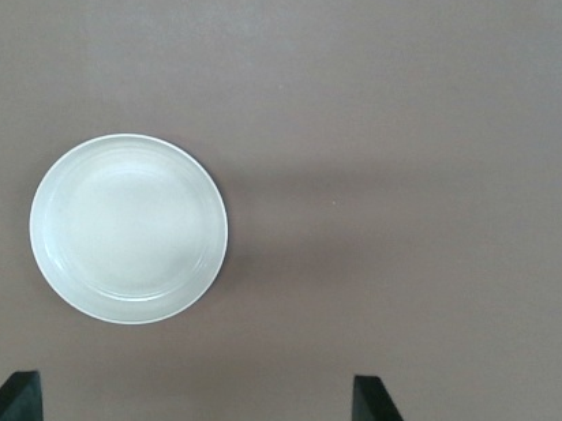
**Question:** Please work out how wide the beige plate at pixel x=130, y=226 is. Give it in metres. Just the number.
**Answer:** 0.199

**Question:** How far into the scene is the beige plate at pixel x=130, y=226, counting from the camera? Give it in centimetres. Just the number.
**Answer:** 55.0

